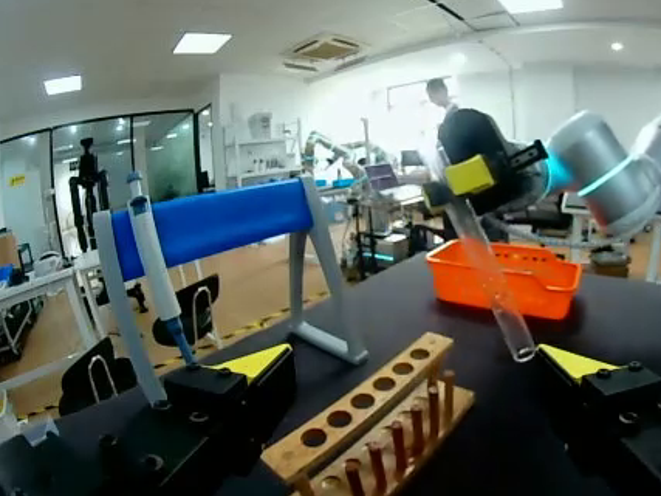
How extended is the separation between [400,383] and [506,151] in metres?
0.259

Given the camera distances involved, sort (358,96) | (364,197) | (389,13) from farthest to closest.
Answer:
(358,96) → (389,13) → (364,197)

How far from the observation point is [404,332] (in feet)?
1.759

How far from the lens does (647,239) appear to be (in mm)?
2514

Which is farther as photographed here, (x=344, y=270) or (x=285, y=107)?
(x=285, y=107)

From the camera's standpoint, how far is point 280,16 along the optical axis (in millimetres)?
2760

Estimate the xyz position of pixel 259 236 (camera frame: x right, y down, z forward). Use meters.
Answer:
(-0.088, -0.013, 0.398)

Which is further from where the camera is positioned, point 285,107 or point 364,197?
point 285,107

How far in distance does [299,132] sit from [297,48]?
1.533m

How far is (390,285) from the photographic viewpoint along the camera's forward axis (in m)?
0.731

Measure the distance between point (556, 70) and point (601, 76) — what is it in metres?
0.739

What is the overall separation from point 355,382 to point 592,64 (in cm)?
544.0

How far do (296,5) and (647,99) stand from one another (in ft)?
15.959

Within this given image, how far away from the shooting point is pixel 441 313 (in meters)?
0.572

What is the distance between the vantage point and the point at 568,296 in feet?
1.432

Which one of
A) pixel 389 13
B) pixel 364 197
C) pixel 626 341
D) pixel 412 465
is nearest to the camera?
pixel 412 465

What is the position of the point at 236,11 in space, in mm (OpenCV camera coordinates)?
(-1082, -2214, 2515)

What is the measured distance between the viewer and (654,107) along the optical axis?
2624mm

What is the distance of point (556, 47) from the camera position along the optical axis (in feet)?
9.557

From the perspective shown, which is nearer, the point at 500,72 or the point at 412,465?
the point at 412,465

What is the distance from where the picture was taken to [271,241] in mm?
4624

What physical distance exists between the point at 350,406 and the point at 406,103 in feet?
20.148

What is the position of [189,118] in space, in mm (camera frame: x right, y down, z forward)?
(-2742, -2276, 5396)
